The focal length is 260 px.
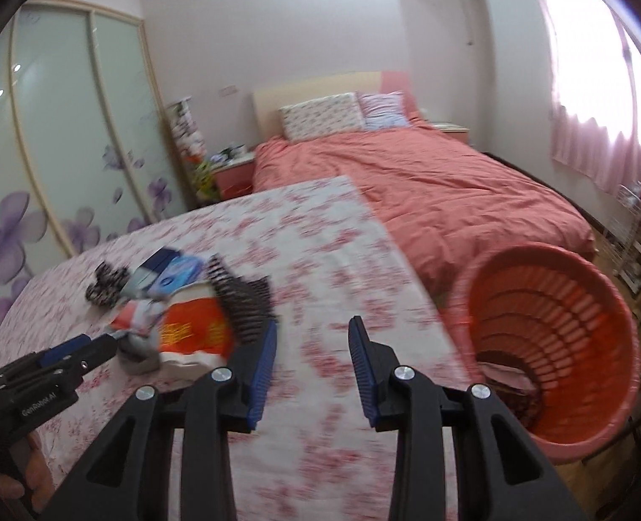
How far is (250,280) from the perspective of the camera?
290 mm

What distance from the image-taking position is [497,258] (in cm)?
26.8

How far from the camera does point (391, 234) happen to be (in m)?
0.736

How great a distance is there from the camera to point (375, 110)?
6.498ft

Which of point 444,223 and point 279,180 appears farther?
point 279,180

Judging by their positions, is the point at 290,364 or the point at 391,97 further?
the point at 391,97

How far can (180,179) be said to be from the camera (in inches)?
86.75

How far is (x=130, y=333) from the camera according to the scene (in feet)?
0.647

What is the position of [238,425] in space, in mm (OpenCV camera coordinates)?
(-24, 49, 63)

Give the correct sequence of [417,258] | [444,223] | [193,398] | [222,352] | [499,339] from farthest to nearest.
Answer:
[444,223] → [417,258] → [499,339] → [222,352] → [193,398]

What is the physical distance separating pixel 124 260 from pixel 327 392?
465 mm

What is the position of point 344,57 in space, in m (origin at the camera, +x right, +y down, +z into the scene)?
(0.236, -1.876, 1.853)

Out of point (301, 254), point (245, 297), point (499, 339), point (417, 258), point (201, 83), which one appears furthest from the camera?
point (201, 83)

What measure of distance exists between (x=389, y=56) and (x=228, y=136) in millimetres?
1763

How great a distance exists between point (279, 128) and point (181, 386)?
231.1cm

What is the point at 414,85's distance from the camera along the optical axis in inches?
81.07

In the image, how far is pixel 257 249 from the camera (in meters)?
0.340

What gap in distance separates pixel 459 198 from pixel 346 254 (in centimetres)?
79.6

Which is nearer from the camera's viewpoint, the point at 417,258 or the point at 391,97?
the point at 417,258

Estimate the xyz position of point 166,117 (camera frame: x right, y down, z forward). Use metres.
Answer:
(-1.447, -1.362, 1.868)

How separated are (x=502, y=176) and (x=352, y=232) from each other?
45.54 inches

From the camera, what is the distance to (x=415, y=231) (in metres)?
0.734

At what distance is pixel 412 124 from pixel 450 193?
144.1cm
